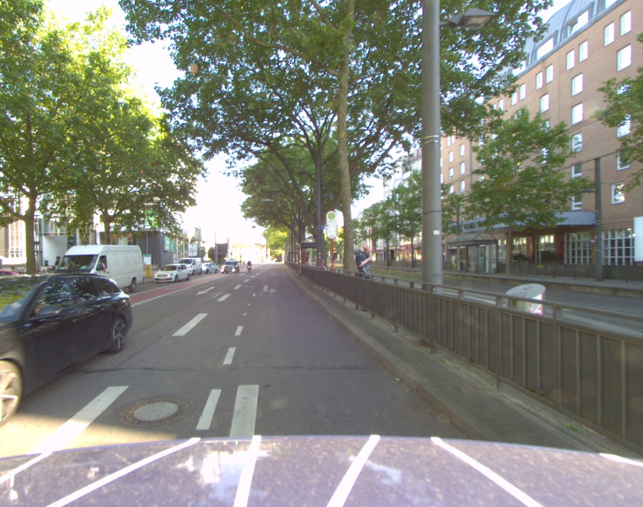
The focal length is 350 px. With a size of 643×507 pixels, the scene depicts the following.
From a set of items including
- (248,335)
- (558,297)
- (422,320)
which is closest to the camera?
(422,320)

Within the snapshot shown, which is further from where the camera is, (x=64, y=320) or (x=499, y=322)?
(x=64, y=320)

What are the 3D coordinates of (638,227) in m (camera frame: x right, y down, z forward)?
(24.40, -1.98, 32.85)

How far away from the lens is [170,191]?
25.7 m

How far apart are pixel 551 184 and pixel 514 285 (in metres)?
9.52

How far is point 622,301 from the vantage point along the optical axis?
14963 millimetres

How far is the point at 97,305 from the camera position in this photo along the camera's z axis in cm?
506

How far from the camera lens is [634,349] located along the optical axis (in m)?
2.51

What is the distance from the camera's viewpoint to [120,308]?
5682 millimetres

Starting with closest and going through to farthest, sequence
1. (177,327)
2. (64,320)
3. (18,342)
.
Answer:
(18,342), (64,320), (177,327)

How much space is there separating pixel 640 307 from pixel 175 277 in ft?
80.6

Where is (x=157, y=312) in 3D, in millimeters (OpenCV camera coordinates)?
(-5467, 1963, 10769)

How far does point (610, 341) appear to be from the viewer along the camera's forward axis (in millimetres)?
2663

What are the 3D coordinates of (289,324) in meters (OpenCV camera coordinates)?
(-0.88, 1.81, 8.86)

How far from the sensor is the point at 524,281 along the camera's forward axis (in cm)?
2108

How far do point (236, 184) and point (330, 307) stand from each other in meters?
18.2

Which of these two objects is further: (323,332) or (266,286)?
(266,286)

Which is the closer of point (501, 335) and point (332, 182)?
point (501, 335)

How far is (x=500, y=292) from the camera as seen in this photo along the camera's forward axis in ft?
60.6

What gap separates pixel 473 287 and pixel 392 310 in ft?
51.8

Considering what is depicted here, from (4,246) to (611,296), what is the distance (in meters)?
75.9

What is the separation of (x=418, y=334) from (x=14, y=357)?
5.24 m

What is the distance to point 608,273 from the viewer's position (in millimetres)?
20401
